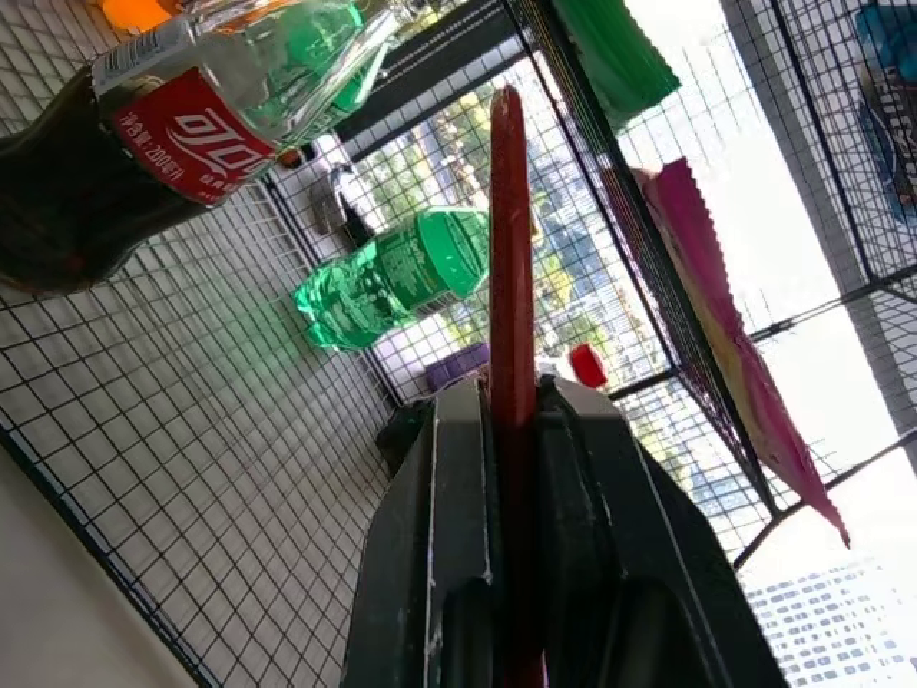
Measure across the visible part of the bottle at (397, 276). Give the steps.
Actual span ~ 5.7 cm
Edges: (378, 237), (419, 319)
Apparent span = sqrt((419 - 378)**2 + (319 - 237)**2) = 92 px
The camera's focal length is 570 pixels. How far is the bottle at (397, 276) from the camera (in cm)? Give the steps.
Depth = focal length * actual span / apparent span = 570 * 5.7 / 92 = 35.3 cm
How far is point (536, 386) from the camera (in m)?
0.087
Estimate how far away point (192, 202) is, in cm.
19.3
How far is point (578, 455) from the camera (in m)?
0.072
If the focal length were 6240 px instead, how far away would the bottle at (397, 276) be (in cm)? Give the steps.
Depth = focal length * actual span / apparent span = 6240 * 5.7 / 92 = 386.6 cm
